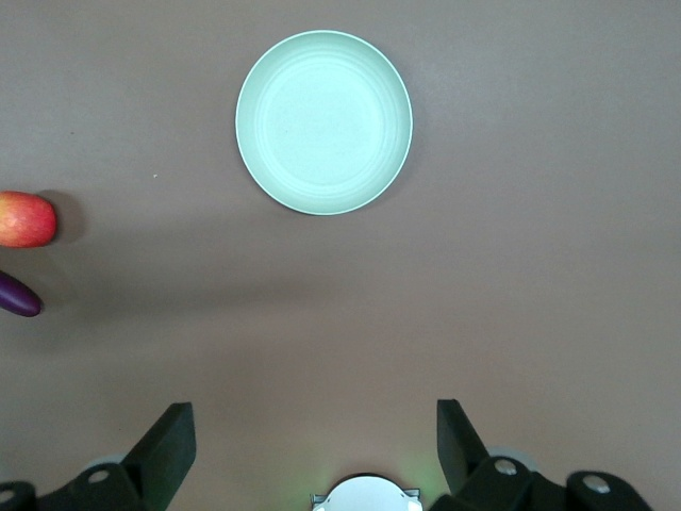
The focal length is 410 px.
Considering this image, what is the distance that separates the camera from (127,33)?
51.8 centimetres

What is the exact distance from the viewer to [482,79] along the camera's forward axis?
529mm

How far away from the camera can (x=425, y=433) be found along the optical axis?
2.189 feet

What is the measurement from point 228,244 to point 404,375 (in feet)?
1.093

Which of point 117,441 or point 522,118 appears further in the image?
point 117,441

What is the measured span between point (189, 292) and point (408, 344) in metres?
0.335

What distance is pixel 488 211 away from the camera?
57.3cm

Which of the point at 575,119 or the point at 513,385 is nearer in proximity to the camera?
the point at 575,119

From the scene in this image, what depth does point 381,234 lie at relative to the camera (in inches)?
22.92

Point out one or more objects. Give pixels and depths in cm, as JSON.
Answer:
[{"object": "green plate", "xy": [324, 122], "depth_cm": 54.0}, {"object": "pomegranate", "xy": [23, 219], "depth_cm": 51.6}]

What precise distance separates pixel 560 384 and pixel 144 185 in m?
0.690

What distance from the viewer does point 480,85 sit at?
53.1 centimetres

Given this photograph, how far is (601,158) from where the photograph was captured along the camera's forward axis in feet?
1.815

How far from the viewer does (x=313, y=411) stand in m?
0.657

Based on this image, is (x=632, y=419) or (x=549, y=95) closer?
(x=549, y=95)

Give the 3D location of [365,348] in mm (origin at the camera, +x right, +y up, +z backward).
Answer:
(34, -139, -628)

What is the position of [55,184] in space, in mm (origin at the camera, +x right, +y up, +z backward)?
(-399, 101, -567)

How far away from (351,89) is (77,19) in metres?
0.357
